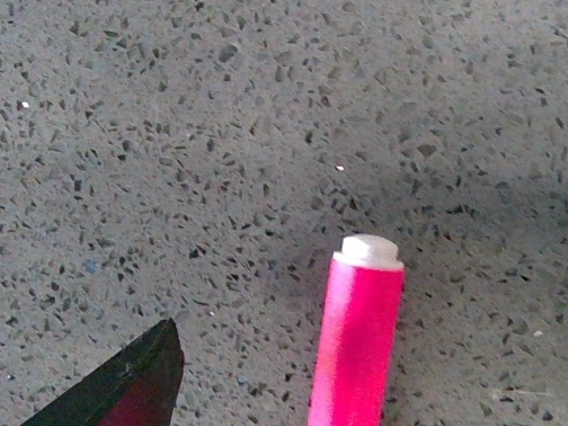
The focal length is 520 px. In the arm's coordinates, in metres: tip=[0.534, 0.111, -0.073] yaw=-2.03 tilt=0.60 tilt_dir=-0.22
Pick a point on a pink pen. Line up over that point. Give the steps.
Pink pen: pixel (365, 273)
Where the gripper would land: (388, 331)
Gap right in the picture ≈ -0.005 m
Gap up in the picture ≈ 0.012 m
Picture right, in the arm's axes = (cos(yaw), sin(yaw)) = (cos(-2.03), sin(-2.03)) = (-0.443, -0.896)
Picture up, in the arm's axes = (-sin(yaw), cos(yaw)) = (0.896, -0.443)
Move = gap right * picture right + gap up * picture up = -0.005 * (-0.443, -0.896) + 0.012 * (0.896, -0.443) = (0.013, -0.001) m
New position = tip + move = (0.534, 0.111) + (0.013, -0.001) = (0.547, 0.110) m
Distance to move = sqrt(0.013^2 + (-0.001)^2) = 0.013 m
Already lined up (within 0.02 m)? 0.013 < 0.02, so yes
